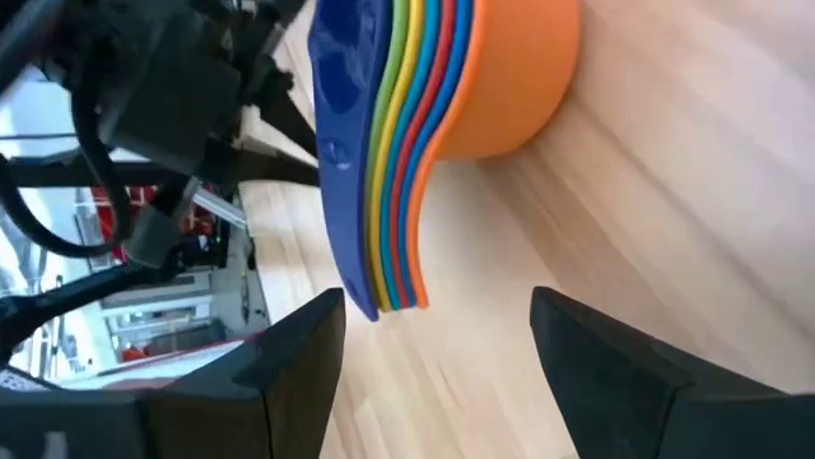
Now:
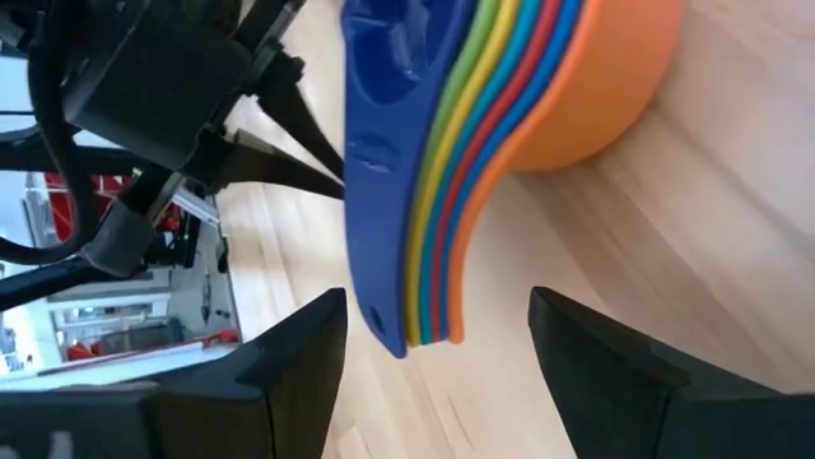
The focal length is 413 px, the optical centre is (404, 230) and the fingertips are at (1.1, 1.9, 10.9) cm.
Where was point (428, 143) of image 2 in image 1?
[370, 144]
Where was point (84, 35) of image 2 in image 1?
[112, 69]
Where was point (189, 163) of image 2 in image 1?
[199, 168]
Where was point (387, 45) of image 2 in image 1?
[345, 64]
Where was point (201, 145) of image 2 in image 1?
[207, 152]
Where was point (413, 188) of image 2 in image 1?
[364, 181]
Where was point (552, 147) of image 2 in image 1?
[483, 137]
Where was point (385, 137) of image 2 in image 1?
[341, 141]
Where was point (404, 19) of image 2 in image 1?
[357, 43]
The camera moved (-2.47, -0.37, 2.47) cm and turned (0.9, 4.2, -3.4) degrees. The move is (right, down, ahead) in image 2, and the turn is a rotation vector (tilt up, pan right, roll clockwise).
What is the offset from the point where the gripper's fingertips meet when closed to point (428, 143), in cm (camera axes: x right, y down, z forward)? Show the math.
Match in image 1: (370, 144)
Lens distortion: small
Without the rotation = (370, 144) rotated by (-0.9, -4.2, 3.4) degrees = (344, 147)
Shift in x = 344 - 428 = -84 px
Pixels from centre = 344 - 404 = -60 px
Depth = (focal length × move right - pixels from centre × move ahead) / shift = (413 × (-2.47) - (-60) × 2.47) / (-84) = (-1020.11 - (-148.2)) / (-84) = -871.91 / (-84) = 10.4 cm
Right of the camera = (x - centre x) × depth / focal length = (428 - 404) × 10.4 / 413 = 0.6 cm
Down from the camera = (y - centre y) × depth / focal length = (143 - 230) × 10.4 / 413 = -2.2 cm
From the fingertips = (right, down, depth) - fingertips = (0.6, -2.2, 10.4) - (1.1, 1.9, 10.9) = (-0.5, -4.1, -0.5) cm
Is that point where the fingertips would close? no
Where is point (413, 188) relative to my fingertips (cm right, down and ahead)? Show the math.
Match in image 1: (364, 181)
Lens distortion: small
Without the rotation = (364, 181) rotated by (-0.9, -4.2, 3.4) degrees = (336, 184)
Shift in x = 336 - 413 = -77 px
Pixels from centre = 336 - 404 = -68 px
Depth = (focal length × move right - pixels from centre × move ahead) / shift = (413 × (-2.47) - (-68) × 2.47) / (-77) = (-1020.11 - (-167.96)) / (-77) = -852.15 / (-77) = 11.1 cm
Right of the camera = (x - centre x) × depth / focal length = (413 - 404) × 11.1 / 413 = 0.2 cm
Down from the camera = (y - centre y) × depth / focal length = (188 - 230) × 11.1 / 413 = -1.1 cm
From the fingertips = (right, down, depth) - fingertips = (0.2, -1.1, 11.1) - (1.1, 1.9, 10.9) = (-0.9, -3.0, 0.2) cm
Is that point where the fingertips would close? no
